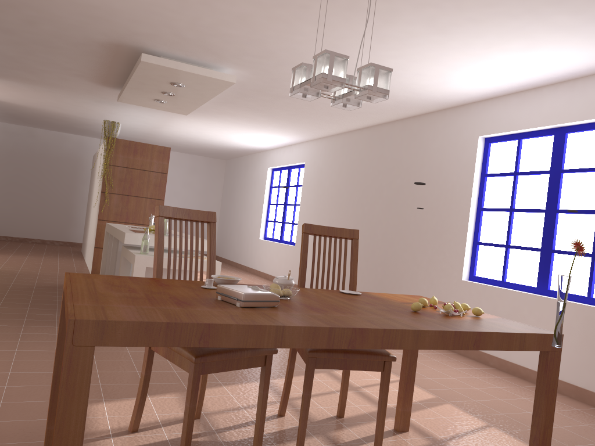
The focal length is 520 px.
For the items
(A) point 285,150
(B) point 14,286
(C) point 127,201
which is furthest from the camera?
(A) point 285,150

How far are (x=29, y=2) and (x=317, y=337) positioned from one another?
378cm

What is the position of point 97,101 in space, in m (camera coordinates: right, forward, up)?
(-2.88, 7.44, 1.76)

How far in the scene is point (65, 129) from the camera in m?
10.8

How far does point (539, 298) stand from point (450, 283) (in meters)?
1.06

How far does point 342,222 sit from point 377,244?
984 mm

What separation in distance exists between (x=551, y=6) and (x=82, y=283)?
9.67 ft

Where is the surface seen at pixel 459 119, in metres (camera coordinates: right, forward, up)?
(1.69, 5.38, 1.08)

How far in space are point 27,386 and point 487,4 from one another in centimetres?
342

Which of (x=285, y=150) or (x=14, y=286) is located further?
(x=285, y=150)

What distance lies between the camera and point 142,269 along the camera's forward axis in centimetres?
427

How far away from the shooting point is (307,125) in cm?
735

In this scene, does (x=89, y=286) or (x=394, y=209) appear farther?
(x=394, y=209)

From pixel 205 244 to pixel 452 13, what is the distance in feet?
9.69

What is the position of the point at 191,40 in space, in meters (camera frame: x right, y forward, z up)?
(-0.90, 4.38, 1.55)

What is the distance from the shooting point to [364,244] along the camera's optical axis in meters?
6.77

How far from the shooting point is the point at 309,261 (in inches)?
321

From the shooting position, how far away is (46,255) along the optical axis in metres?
9.24

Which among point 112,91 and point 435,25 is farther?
point 112,91

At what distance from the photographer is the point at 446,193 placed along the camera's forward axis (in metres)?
5.43

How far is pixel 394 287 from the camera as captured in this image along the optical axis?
19.9 feet

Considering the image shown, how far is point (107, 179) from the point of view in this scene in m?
7.40

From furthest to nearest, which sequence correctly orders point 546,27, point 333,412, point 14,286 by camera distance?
point 14,286, point 546,27, point 333,412
